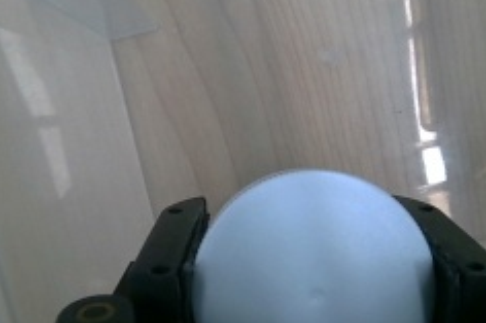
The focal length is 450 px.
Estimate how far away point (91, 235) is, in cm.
15.5
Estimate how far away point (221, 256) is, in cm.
7.9
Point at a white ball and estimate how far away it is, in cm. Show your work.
Position in the image: (316, 289)
Edges: (194, 291), (433, 291)
Size in pixels = 433 - 194 = 239 px
Real size ≈ 4.2 cm
Depth = focal length * real size / size in pixels = 450 * 4.2 / 239 = 7.9 cm
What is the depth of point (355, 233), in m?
0.078
